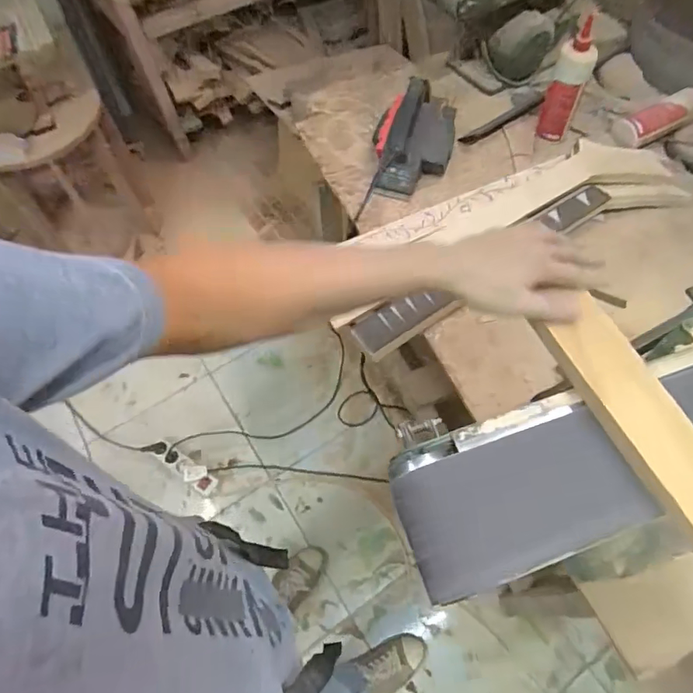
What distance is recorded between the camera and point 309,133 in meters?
1.056

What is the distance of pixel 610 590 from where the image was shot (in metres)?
0.612

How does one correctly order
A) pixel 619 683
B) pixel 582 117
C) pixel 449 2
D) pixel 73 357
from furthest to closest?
1. pixel 619 683
2. pixel 582 117
3. pixel 449 2
4. pixel 73 357

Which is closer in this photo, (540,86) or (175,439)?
(540,86)

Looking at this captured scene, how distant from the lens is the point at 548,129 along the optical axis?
3.214 feet

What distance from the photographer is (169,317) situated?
377 mm

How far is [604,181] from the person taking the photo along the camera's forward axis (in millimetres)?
843

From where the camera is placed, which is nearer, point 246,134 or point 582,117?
point 582,117

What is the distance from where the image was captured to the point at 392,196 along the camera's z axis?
95.4cm

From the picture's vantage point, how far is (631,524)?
392mm

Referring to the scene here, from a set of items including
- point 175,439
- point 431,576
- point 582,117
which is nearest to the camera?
point 431,576

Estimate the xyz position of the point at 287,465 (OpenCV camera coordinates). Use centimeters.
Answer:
(-16.7, 33.6, 142.6)

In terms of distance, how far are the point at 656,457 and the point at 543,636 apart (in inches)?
38.51

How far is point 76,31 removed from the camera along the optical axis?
1.578 metres

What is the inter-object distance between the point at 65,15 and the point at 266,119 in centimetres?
72.8

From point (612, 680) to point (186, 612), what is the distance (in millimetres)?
1202

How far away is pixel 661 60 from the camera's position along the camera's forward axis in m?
0.972

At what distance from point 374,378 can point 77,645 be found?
1229 mm

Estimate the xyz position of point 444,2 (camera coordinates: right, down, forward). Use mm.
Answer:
(180, -633, 876)

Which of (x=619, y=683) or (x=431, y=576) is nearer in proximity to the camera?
(x=431, y=576)

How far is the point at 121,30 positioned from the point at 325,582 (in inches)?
68.09

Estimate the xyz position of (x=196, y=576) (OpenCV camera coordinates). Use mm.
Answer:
(-104, 160, 356)

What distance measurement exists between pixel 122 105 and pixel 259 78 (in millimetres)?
535
